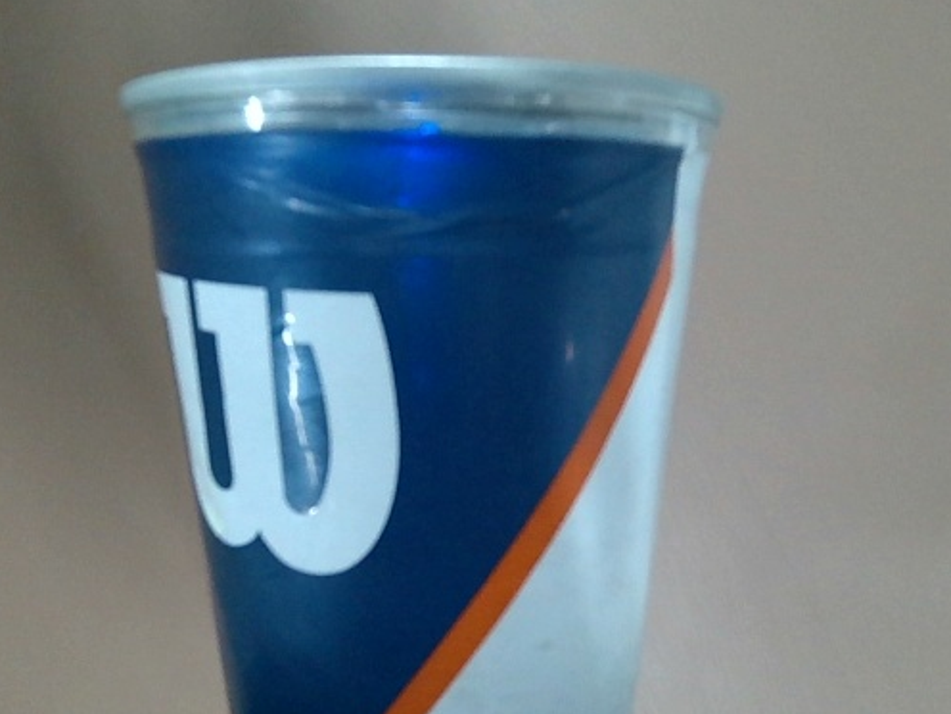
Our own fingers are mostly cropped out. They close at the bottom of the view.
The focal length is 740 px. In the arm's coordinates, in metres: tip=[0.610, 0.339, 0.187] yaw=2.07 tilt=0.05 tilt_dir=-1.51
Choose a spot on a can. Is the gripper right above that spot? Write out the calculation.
Can: at (424, 258)
Spot straight below the gripper: (471, 515)
Offset right in the picture ≈ 0.010 m, after correcting for the viewing angle (in raw pixels, the point is left of the landing spot)
Offset up in the picture ≈ 0.085 m
Picture right, in the arm's axes = (cos(yaw), sin(yaw)) = (cos(2.07), sin(2.07)) = (-0.479, 0.878)
Picture up, in the arm's axes = (-sin(yaw), cos(yaw)) = (-0.878, -0.479)
Move = offset right × picture right + offset up × picture up = 0.010 × (-0.479, 0.878) + 0.085 × (-0.878, -0.479) = (-0.079, -0.032) m
New position = tip + move = (0.610, 0.339) + (-0.079, -0.032) = (0.531, 0.307) m
Distance to move = √((-0.079)² + (-0.032)²) = 0.085 m
Lined up (within 0.02 m)? 0.085 ≥ 0.02, so no
